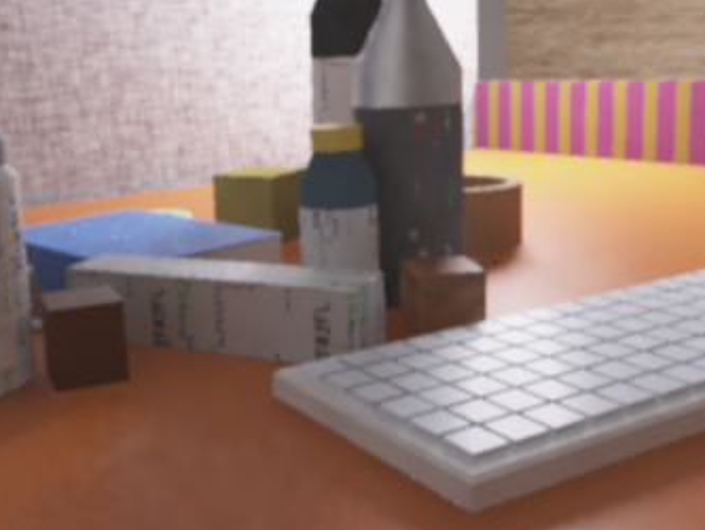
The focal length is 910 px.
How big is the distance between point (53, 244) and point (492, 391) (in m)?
0.358

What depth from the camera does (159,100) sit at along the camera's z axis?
3.576 feet

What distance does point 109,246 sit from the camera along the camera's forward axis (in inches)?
23.58

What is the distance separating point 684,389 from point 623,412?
0.035m

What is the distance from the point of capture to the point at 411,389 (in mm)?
379

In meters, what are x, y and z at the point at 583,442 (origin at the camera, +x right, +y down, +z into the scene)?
(0.080, 0.062, 0.338)

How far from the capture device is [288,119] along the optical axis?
121.1cm

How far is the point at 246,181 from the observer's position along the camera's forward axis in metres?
0.738

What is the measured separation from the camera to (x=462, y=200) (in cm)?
55.9

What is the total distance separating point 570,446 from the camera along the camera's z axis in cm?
33.5

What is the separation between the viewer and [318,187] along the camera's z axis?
51.1 centimetres

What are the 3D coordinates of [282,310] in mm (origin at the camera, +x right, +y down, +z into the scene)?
(-36, 23, 457)
